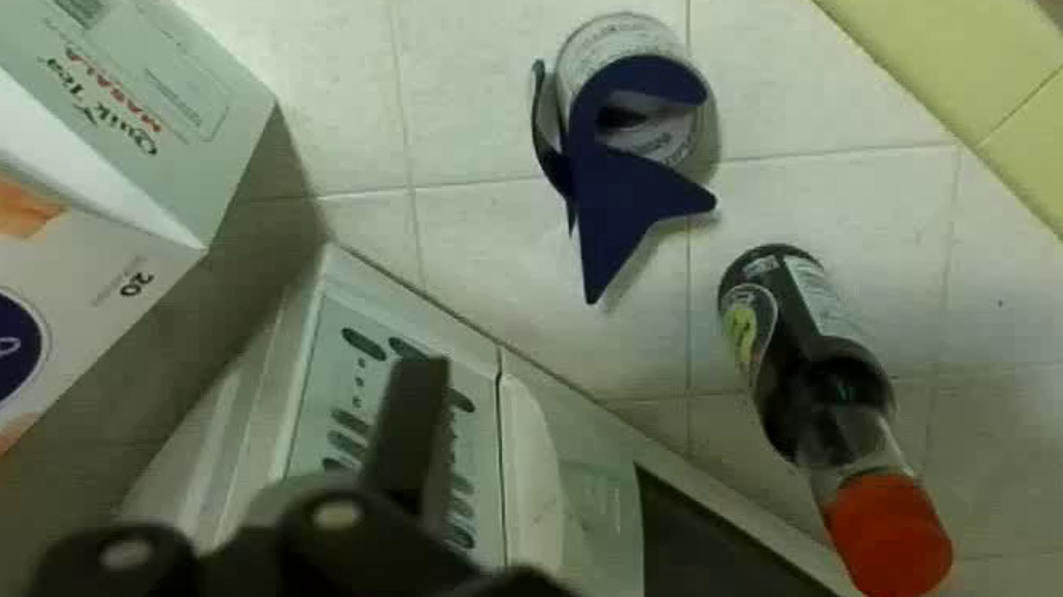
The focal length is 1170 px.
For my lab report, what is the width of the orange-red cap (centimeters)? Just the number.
3.0
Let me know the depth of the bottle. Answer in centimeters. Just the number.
40.7
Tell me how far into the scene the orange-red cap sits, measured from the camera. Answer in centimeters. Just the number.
34.2
